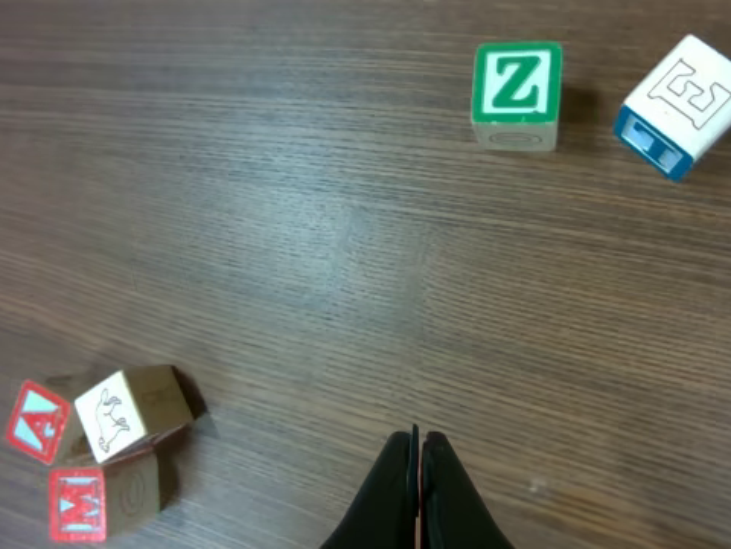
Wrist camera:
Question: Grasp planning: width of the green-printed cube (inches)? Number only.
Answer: 1.2

